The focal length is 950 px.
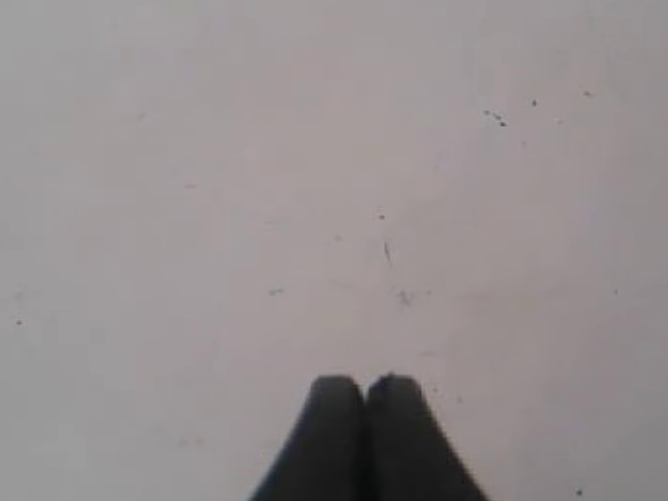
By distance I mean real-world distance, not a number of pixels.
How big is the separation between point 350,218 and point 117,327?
77 mm

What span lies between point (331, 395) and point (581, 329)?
0.592 ft

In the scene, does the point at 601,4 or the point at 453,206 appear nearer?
the point at 453,206

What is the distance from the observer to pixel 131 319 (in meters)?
0.267

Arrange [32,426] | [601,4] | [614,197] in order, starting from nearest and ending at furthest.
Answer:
[32,426]
[614,197]
[601,4]

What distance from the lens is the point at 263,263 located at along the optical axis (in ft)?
0.925

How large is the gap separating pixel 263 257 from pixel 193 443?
6.1cm

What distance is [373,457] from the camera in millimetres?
95

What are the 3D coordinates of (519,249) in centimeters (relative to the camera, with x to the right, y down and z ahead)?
(5.7, 0.0, 29.3)

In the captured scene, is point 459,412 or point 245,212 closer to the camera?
point 459,412

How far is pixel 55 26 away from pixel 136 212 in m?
0.089

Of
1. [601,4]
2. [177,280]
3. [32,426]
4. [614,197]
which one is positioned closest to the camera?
[32,426]

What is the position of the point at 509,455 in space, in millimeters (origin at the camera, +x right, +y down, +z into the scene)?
(46, 53, 253)

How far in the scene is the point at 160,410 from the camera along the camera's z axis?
25.2 centimetres

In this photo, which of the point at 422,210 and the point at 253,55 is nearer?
the point at 422,210

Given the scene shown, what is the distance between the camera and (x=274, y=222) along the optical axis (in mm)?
291

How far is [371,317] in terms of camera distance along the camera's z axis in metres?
0.274

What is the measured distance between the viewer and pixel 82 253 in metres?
0.279

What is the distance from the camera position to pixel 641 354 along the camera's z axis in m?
0.275

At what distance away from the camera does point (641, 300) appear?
0.939ft

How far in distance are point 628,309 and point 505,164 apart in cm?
6.3

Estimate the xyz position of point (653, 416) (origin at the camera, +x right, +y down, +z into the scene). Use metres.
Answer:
(0.087, 0.045, 0.264)

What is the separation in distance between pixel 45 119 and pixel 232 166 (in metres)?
0.062
